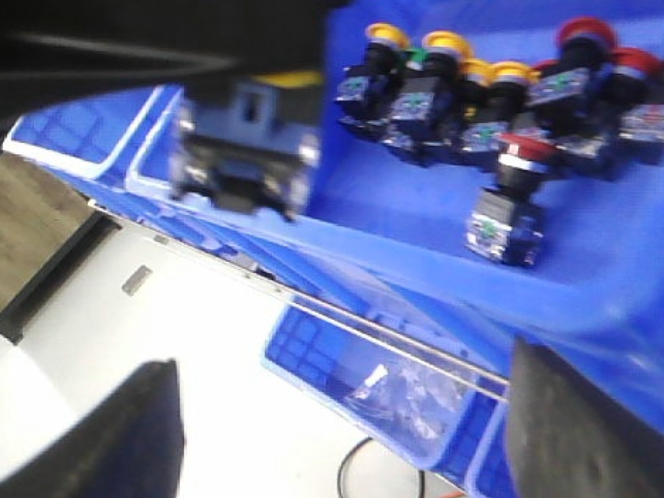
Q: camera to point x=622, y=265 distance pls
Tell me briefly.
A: In camera coordinates, point x=622, y=265 has a depth of 0.210 metres.
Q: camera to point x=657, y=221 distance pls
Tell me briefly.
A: In camera coordinates, point x=657, y=221 has a depth of 0.208 metres.
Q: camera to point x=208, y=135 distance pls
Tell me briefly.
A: In camera coordinates, point x=208, y=135 has a depth of 0.147 metres.
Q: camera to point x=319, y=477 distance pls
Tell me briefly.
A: In camera coordinates, point x=319, y=477 has a depth of 1.643 metres.
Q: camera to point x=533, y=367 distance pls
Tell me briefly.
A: In camera coordinates, point x=533, y=367 has a depth of 0.104 metres.
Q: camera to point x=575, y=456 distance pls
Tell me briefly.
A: In camera coordinates, point x=575, y=456 has a depth of 0.090 metres.
